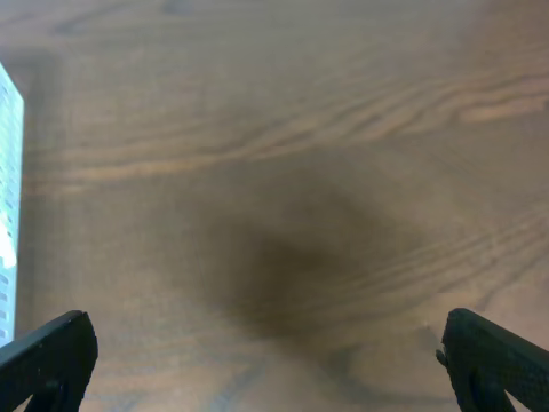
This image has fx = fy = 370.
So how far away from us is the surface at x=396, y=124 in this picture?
The depth is 14.8 in.
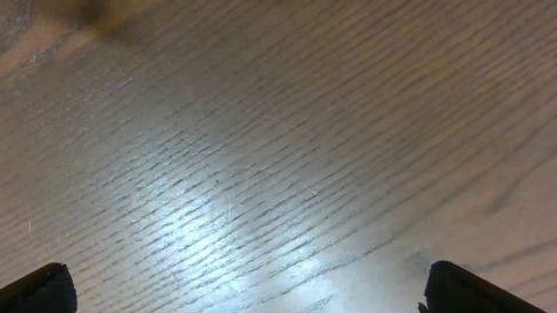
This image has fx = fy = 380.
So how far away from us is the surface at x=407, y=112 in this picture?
The depth is 7.3 in.
